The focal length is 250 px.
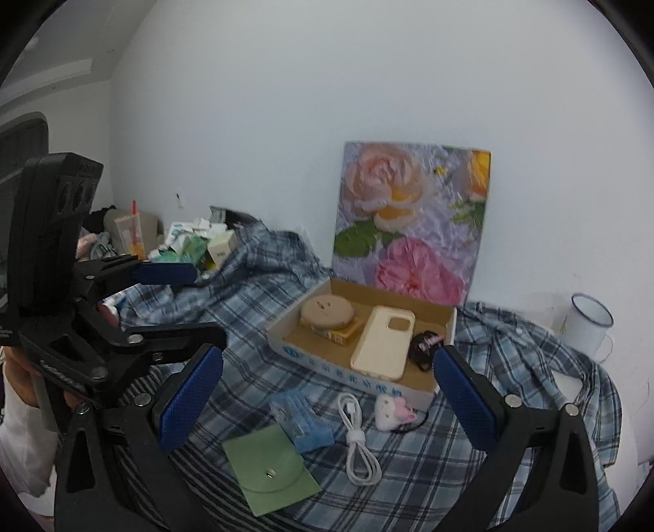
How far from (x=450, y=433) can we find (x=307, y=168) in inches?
23.12

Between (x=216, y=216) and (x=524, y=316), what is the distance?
85.8 cm

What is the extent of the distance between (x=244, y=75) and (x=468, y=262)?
774 millimetres

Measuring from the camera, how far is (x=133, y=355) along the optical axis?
8.1cm

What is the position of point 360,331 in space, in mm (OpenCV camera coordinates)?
(54, 91, 385)

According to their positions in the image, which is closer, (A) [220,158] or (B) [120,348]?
(B) [120,348]

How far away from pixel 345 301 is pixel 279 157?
1.395 feet

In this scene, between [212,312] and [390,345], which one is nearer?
[390,345]

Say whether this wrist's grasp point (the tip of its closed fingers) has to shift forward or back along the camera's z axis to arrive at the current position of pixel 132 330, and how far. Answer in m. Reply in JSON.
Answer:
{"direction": "back", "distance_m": 0.034}

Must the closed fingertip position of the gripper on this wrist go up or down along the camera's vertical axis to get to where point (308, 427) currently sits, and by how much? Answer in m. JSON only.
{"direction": "down", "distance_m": 0.114}

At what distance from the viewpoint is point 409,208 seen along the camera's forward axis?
1.410ft

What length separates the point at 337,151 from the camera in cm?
50.9

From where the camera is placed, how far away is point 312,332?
38.7cm

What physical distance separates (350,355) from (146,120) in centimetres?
162.4

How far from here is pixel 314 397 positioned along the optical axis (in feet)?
0.924

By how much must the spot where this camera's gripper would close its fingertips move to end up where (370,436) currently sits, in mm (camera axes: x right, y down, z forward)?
(47, 140, 99)

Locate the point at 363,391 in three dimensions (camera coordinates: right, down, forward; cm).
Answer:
(4.6, 14.6, 28.6)

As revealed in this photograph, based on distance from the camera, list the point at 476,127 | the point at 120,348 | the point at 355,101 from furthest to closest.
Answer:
the point at 355,101 → the point at 476,127 → the point at 120,348

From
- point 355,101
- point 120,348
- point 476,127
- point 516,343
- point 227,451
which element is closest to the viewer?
point 120,348

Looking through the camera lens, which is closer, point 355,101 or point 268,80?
point 355,101

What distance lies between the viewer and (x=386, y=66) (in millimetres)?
370

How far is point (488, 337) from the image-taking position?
0.331m

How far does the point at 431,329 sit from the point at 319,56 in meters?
0.631

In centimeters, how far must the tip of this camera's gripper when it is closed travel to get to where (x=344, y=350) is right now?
23.6

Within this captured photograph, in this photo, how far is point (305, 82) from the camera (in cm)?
47.6

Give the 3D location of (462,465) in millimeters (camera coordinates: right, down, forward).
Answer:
(142, 201, 176)

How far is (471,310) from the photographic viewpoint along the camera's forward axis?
1.242ft
